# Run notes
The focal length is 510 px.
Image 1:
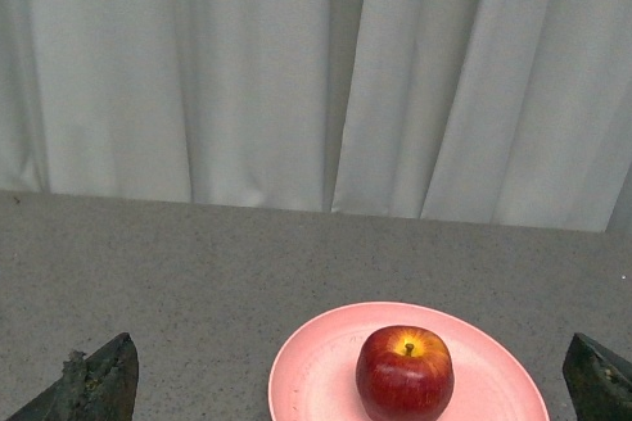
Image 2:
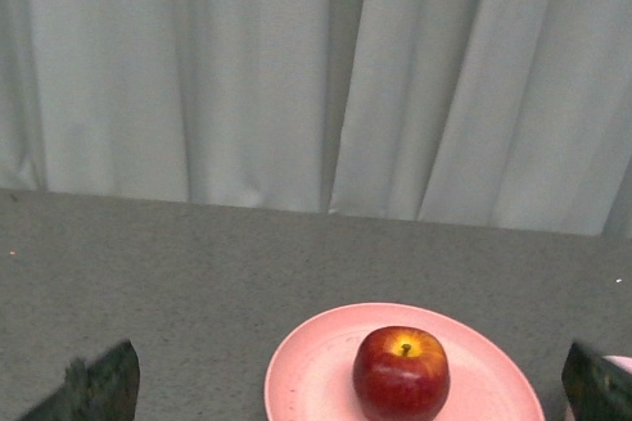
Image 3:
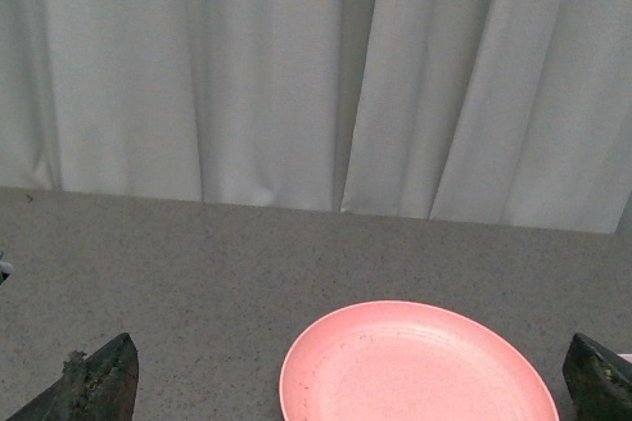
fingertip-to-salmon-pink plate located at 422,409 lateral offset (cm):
right by 9.5
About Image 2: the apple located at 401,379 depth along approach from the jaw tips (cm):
20.5
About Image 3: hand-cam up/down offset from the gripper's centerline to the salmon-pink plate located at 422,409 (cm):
down by 26.4
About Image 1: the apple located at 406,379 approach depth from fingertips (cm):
20.3
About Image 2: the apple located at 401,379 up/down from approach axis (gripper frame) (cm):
down by 20.2
